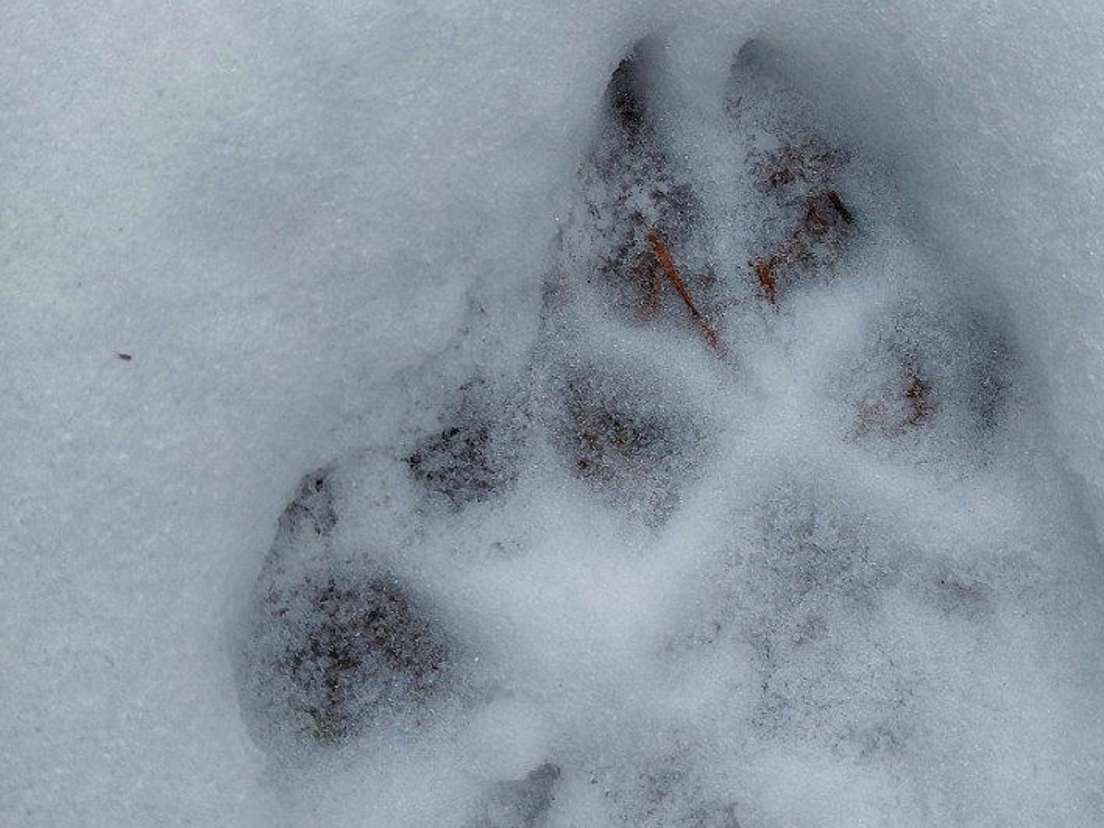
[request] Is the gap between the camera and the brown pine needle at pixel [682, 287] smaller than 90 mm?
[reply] no
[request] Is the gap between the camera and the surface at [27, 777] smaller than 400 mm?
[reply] yes
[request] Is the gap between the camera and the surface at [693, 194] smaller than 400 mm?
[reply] yes
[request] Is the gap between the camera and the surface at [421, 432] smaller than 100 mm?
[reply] no
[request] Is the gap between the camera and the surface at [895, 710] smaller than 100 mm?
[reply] no
